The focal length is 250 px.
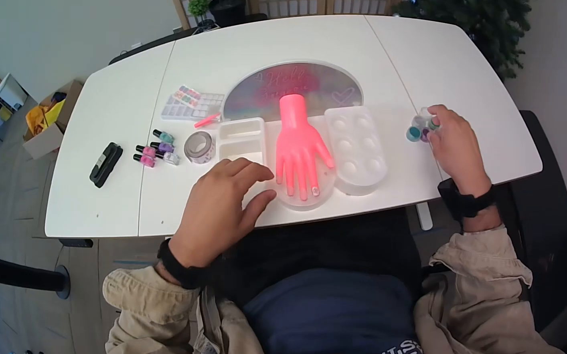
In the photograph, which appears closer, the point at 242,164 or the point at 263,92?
the point at 242,164

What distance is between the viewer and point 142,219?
17.13 inches

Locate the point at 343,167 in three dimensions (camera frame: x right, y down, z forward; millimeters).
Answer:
(98, -16, 396)

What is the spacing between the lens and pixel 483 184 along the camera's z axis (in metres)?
0.274

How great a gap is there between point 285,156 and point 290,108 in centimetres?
8.6

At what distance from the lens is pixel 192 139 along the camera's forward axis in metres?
0.460

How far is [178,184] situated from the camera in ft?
1.490

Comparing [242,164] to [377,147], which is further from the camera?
[377,147]

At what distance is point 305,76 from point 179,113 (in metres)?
0.313

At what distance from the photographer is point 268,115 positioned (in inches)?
17.17

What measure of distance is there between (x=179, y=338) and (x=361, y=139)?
17.19 inches

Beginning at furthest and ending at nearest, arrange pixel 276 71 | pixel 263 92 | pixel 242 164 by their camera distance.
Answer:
pixel 263 92 > pixel 276 71 > pixel 242 164

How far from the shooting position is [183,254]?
10.21 inches

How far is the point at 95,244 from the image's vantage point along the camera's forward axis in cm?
119.2

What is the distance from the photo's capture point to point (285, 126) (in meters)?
0.398

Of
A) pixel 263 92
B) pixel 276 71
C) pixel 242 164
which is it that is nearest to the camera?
pixel 242 164

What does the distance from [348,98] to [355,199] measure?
0.178 m

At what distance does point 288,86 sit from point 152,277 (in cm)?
33.8

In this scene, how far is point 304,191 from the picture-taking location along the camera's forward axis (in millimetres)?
361

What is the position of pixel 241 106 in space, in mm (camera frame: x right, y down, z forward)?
(-74, -122, 413)

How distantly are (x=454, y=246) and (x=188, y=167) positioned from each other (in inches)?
19.77

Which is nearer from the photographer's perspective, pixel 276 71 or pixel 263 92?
pixel 276 71

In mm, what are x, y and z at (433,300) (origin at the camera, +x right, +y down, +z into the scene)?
(295, 249, 377)
